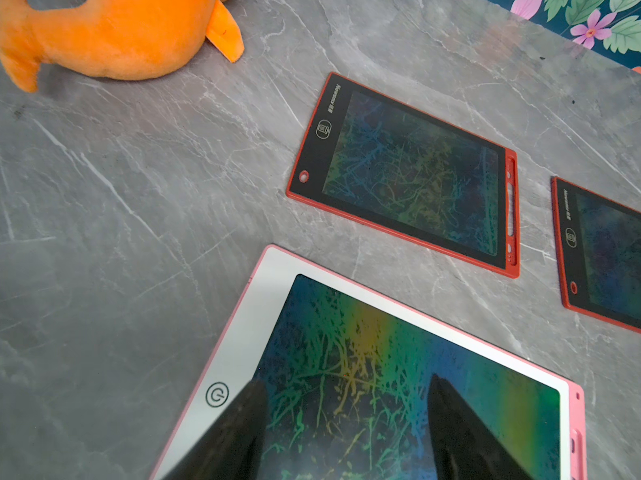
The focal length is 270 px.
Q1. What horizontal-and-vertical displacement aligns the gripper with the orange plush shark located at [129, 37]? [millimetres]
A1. Roughly 164 mm left and 120 mm up.

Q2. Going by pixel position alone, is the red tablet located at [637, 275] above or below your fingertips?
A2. The red tablet located at [637, 275] appears above the fingertips in the picture.

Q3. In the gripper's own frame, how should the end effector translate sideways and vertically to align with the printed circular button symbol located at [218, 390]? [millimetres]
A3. It's 85 mm left and 65 mm down.

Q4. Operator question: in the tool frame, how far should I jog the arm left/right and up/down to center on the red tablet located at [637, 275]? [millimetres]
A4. The gripper should go 302 mm right and 78 mm down.

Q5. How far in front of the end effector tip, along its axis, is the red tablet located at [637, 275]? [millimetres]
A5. Approx. 181 mm.

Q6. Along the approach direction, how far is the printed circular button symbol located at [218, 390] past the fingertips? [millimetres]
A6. Roughly 46 mm ahead of the tips.

